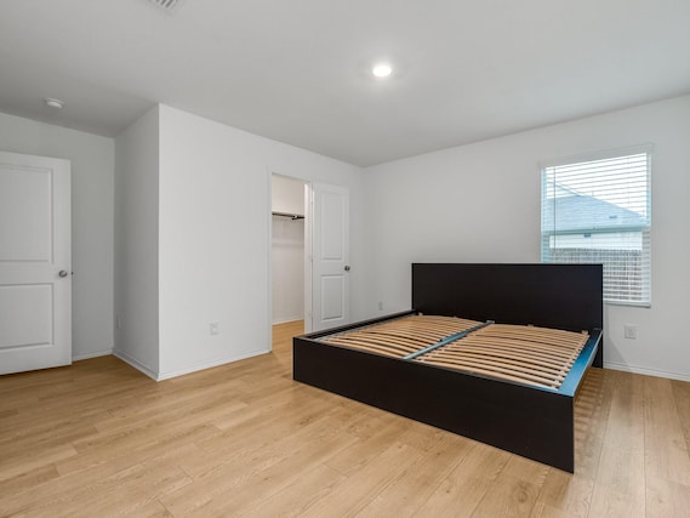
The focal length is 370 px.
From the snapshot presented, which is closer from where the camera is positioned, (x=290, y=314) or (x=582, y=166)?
(x=582, y=166)

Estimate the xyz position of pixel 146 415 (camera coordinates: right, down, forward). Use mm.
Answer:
(-1250, 984, 2342)

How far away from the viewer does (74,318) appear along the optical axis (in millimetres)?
3673

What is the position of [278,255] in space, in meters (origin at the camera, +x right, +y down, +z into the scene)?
(-1.01, -0.06, 5.61)

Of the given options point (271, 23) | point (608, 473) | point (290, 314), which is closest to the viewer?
point (608, 473)

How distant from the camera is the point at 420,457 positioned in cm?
182

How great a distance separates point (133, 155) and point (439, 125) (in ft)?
9.51

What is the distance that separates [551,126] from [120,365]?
463 cm

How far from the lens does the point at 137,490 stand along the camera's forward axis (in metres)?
1.60

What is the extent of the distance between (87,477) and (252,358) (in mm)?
1961

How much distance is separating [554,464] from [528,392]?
0.33 meters

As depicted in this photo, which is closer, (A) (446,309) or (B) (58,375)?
(B) (58,375)

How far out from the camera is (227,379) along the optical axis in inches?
119

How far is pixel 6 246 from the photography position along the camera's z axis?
10.5ft

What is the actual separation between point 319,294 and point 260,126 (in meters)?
2.02

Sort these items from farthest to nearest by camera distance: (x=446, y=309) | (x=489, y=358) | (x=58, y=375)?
(x=446, y=309), (x=58, y=375), (x=489, y=358)

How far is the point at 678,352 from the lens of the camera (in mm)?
2904

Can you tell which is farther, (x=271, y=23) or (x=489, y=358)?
(x=489, y=358)

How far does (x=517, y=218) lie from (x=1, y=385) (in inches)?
186

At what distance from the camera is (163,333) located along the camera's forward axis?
3.05 meters

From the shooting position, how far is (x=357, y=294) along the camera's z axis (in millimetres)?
5057

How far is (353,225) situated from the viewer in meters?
5.03

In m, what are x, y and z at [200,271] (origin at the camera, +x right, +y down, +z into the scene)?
(-1.29, 0.11, 3.33)
